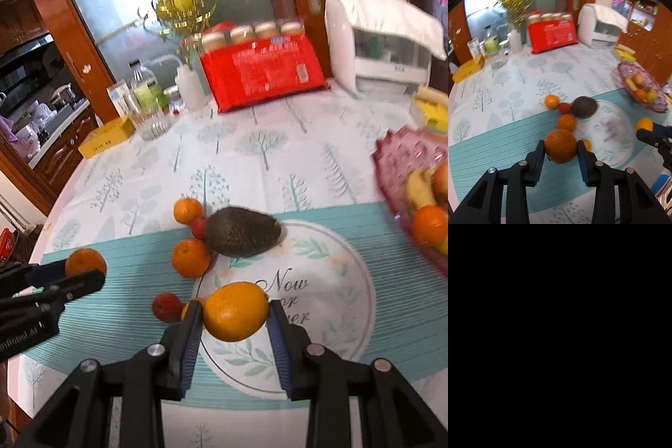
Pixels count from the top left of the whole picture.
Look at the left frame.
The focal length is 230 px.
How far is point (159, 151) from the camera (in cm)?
45.7
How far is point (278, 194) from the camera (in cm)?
31.2
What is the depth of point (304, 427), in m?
0.161
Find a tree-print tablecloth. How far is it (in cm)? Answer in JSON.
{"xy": [264, 146], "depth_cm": 37.8}
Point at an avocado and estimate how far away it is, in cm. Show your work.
Pixel: (241, 232)
Edges: (204, 225), (279, 241)
Span in pixels = √((279 − 204)² + (241 − 225)²) = 77 px
Real span ≈ 8.5 cm
Depth = focal length × real span ÷ span in pixels = 230 × 8.5 ÷ 77 = 25.4 cm
